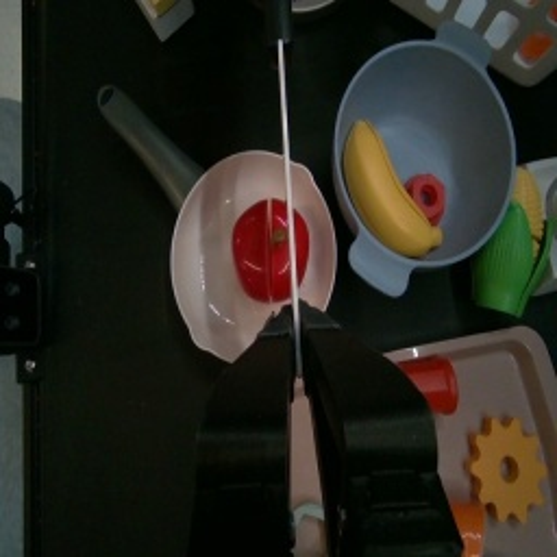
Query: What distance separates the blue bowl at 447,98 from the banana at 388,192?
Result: About 7.2 centimetres.
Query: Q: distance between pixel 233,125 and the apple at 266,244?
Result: About 11.3 centimetres.
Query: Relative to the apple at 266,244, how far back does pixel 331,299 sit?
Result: About 4.8 centimetres.
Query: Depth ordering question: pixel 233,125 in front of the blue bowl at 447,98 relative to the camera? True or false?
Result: False.
